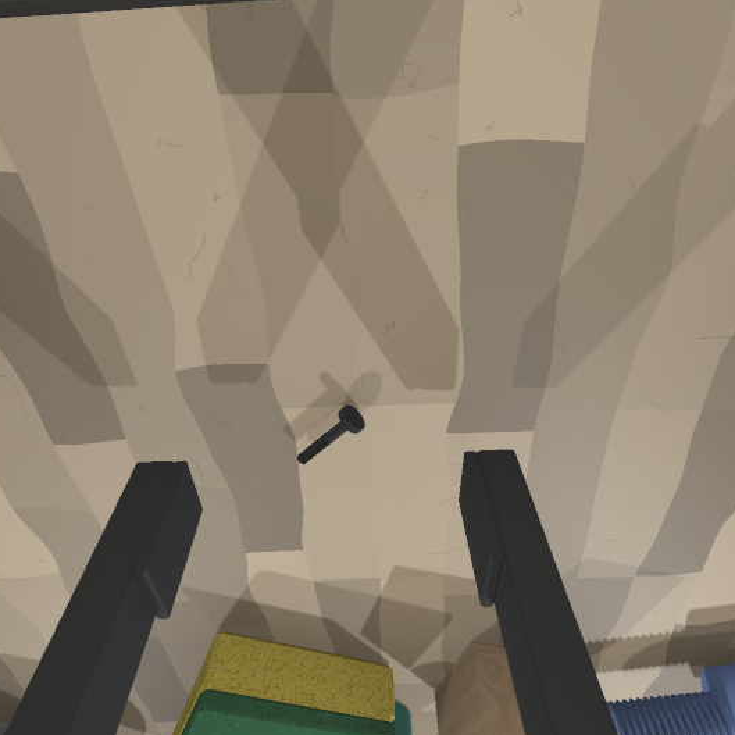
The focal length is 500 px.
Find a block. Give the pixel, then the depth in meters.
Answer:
(480, 706), 0.164 meters

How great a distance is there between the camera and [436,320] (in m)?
0.108

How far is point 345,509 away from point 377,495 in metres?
0.011

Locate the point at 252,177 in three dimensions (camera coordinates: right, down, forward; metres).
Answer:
(-0.021, -0.035, 0.092)

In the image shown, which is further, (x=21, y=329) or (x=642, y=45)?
(x=21, y=329)

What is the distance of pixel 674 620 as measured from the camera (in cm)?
17.3

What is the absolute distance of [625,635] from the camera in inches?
7.02

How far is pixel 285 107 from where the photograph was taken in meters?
0.086

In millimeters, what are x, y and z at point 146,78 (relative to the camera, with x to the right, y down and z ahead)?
(-37, -48, 83)

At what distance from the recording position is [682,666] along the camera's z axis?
190 millimetres

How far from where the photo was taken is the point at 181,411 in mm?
123

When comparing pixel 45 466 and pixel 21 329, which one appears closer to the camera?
pixel 21 329

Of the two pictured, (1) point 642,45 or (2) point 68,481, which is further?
(2) point 68,481

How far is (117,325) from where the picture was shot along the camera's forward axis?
110 millimetres

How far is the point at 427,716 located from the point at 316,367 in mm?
184

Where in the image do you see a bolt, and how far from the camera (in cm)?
[348,423], 11.5 cm

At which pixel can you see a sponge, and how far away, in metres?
[285, 702], 0.167 metres

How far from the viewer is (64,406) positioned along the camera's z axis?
12.2 cm

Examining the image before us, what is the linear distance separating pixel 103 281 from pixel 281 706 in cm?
14.5

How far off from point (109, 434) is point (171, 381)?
0.084 feet
